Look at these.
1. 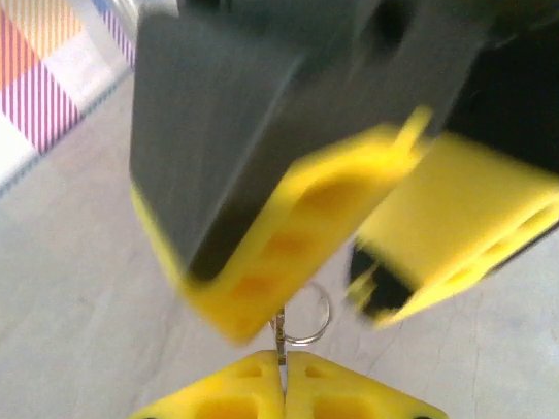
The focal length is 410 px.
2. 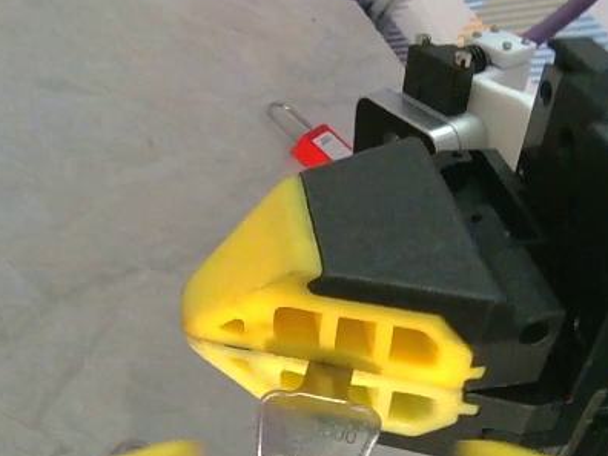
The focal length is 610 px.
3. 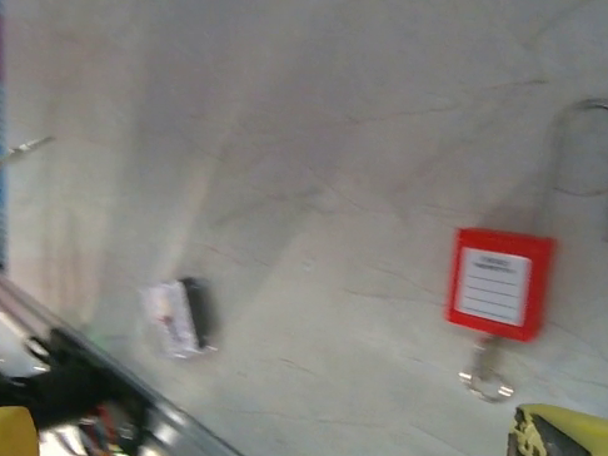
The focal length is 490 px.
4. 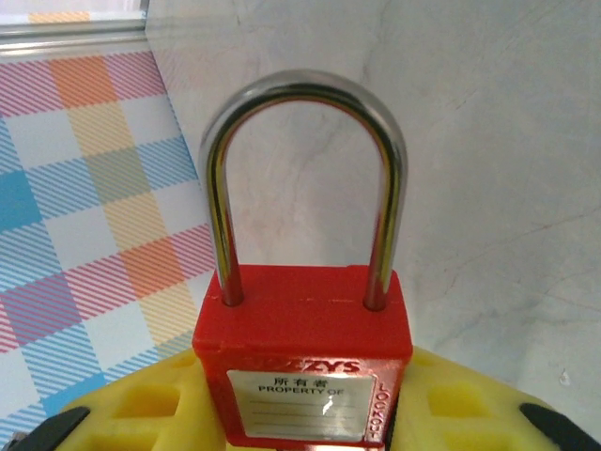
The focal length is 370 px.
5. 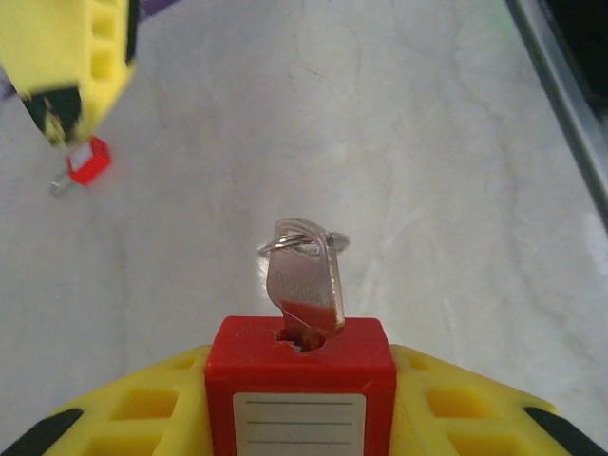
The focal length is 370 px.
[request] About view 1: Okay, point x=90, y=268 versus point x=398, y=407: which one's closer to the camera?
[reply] Point x=398, y=407 sits closer.
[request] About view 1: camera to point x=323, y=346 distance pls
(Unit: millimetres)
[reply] It's about 245 mm away.
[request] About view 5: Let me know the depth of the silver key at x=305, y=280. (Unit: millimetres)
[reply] The silver key at x=305, y=280 sits about 84 mm away.
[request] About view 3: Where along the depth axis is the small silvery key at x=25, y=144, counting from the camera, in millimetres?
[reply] I'd say 573 mm.
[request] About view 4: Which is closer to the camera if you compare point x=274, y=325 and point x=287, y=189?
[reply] Point x=274, y=325 is in front.
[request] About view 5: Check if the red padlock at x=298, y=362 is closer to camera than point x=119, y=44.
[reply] Yes
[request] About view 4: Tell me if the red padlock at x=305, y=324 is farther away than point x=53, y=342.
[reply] No
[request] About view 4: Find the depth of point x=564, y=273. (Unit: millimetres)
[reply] 191 mm, roughly.
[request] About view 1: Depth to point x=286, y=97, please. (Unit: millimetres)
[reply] Roughly 38 mm from the viewpoint.
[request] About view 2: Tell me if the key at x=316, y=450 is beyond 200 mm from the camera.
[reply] No
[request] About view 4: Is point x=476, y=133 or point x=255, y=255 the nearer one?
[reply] Point x=476, y=133 is nearer the lens.
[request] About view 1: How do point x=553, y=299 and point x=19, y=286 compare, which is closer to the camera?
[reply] Point x=553, y=299, by the look of it.
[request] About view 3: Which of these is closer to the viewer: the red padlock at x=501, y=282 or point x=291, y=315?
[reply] It's the red padlock at x=501, y=282.
